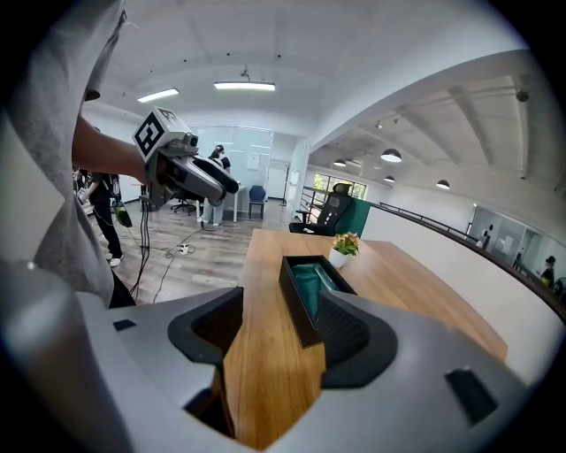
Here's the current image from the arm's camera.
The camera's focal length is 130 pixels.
Q: How far do you reckon the point at (214, 151) is from the point at (392, 221) (m)?
A: 2.72m.
Q: How far is the point at (297, 273) from me, looking through this camera (m)?
A: 0.33m.
Q: Would you say the point at (214, 151) or the point at (360, 180) is farther from the camera?
A: The point at (360, 180).
Q: From where this photo was taken, how far away is the point at (213, 338) (m)?
A: 0.07m.
Q: Which is at less depth: the point at (392, 221) or the point at (332, 206)?
A: The point at (392, 221).
Q: how far away is the point at (374, 185) from the camera in this shot
Report lengths in m.
A: 5.97m.
Q: How far is the point at (374, 185) from the point at (297, 273) (m)?
A: 7.63m.
